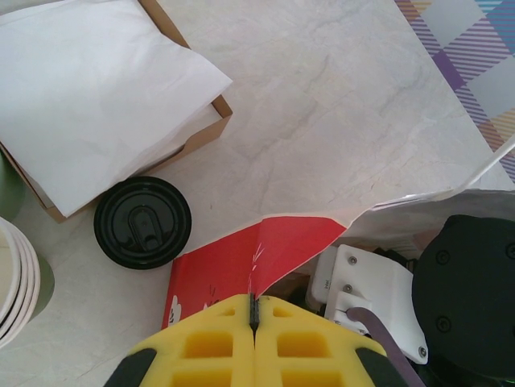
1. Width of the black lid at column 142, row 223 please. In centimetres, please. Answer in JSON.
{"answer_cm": 9}
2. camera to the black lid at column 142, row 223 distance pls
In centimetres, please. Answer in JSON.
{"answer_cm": 32}
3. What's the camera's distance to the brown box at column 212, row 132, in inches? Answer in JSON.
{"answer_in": 14}
